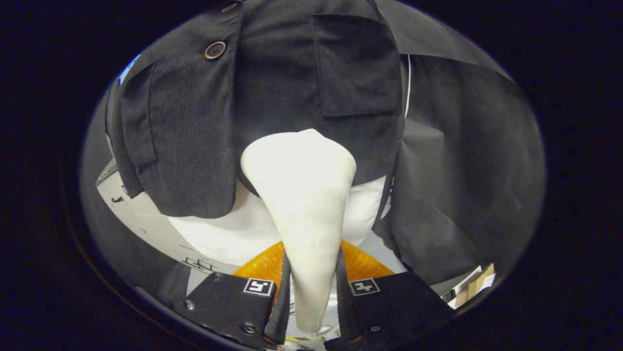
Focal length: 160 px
Operator: Roughly how far is the point at [313, 270] from the point at [370, 260] in the actual scene?
Robot: 4.4 centimeters.
Operator: What depth would a depth sensor at the camera report for the point at [313, 270]?
Robot: 9.6 centimeters.
Operator: What is the distance between the point at [265, 257] and the point at [293, 256], measured point to point?
Robot: 2.2 centimeters.
